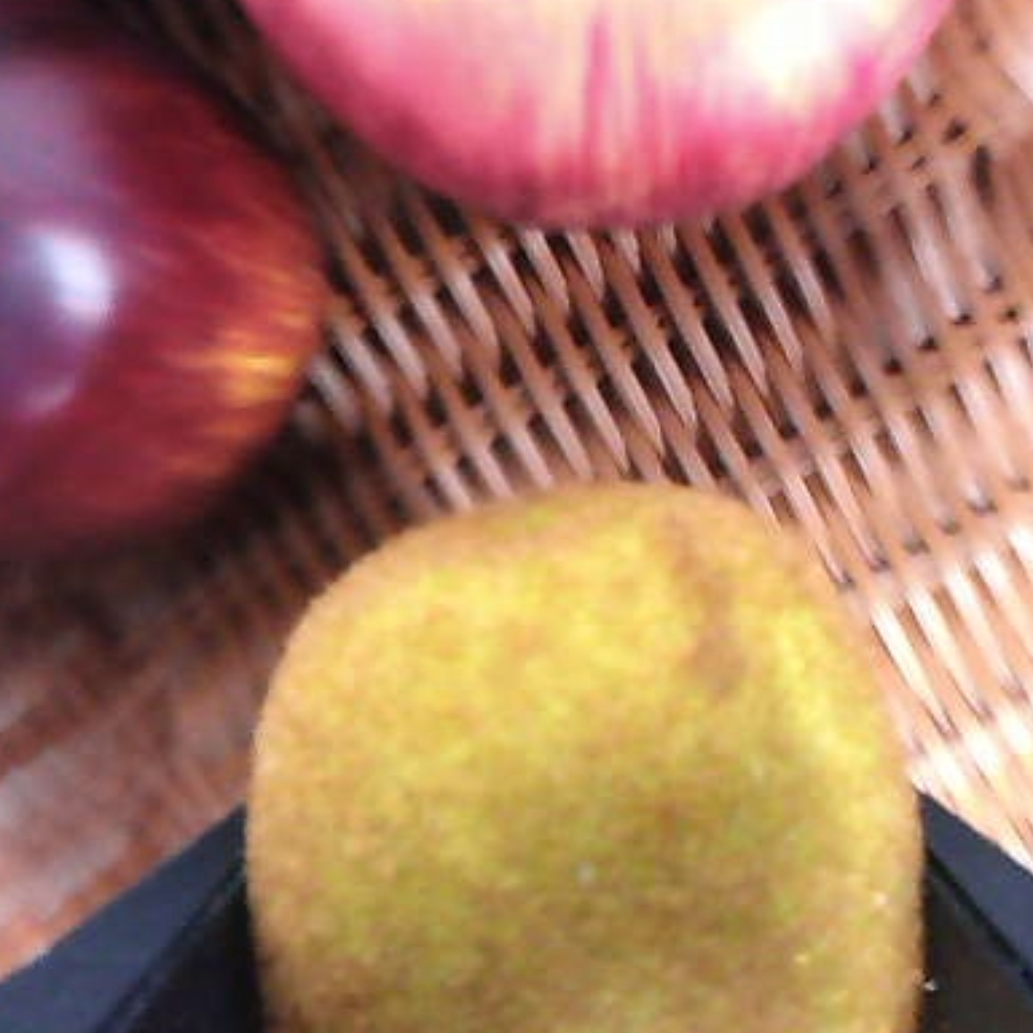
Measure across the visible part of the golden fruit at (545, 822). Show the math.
Real size ≈ 5.1 cm
Edges: (248, 822), (918, 822)
Apparent size = 918 − 248 = 670 px
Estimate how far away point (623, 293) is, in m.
0.160
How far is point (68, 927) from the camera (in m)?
0.153
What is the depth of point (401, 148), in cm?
10.2
